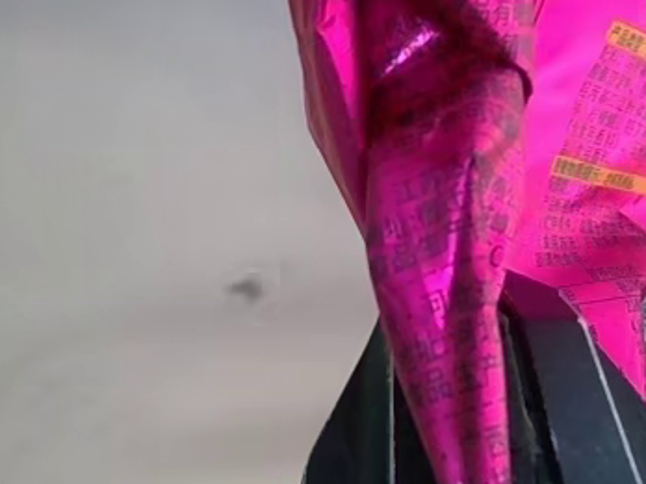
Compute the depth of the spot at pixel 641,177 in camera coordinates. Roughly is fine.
12 cm.
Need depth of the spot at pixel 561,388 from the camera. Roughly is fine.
7 cm.
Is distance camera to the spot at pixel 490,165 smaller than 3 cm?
No.
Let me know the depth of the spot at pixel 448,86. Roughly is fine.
6 cm.
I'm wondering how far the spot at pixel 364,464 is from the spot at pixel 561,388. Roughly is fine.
2 cm.
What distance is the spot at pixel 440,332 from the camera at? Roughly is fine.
6 cm.
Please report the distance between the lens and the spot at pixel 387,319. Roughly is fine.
6 cm.
